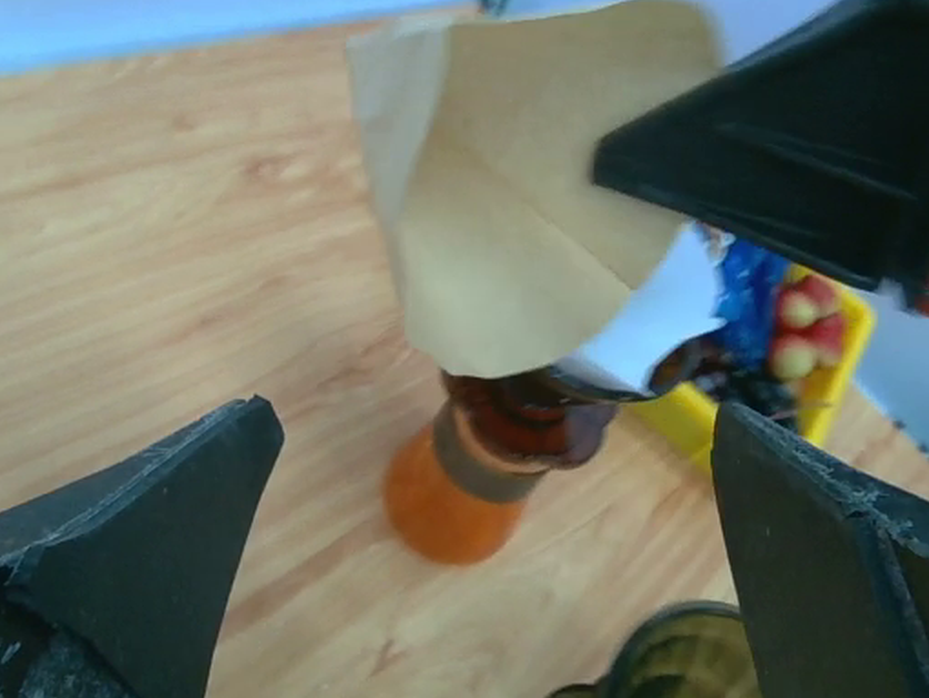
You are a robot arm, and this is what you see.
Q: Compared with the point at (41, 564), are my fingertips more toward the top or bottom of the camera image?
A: top
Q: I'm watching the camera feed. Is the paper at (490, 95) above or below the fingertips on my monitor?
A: above
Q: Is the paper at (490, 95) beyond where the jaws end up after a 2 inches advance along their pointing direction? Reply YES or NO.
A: YES
